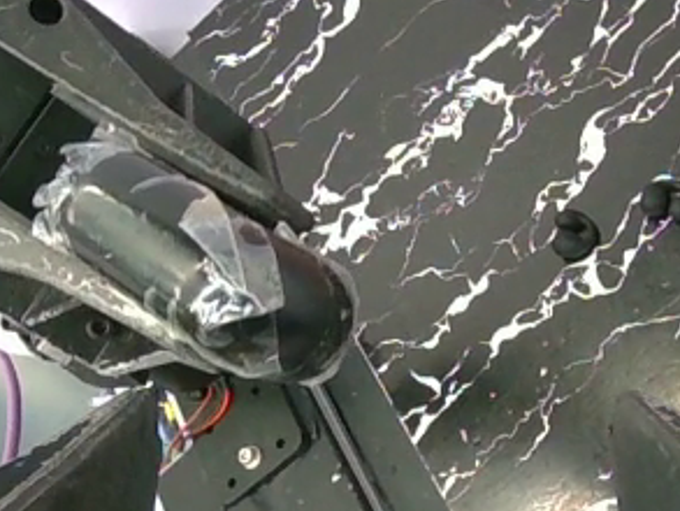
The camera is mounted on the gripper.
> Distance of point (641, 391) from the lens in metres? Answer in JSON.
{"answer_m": 0.433}
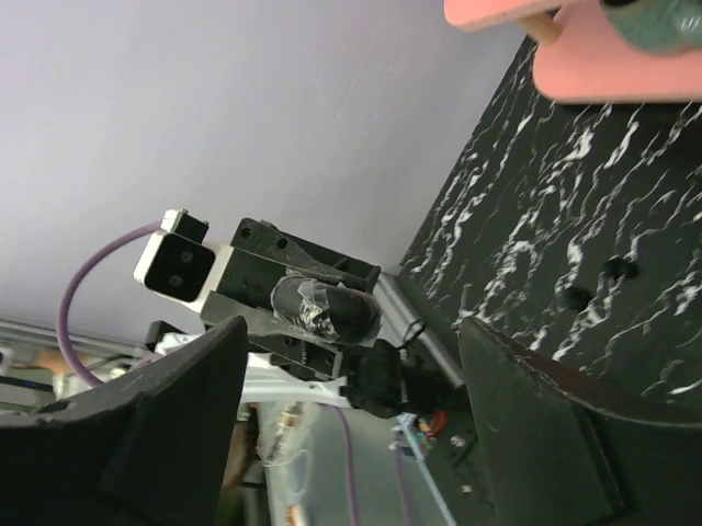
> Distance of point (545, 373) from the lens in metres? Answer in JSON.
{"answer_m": 0.091}
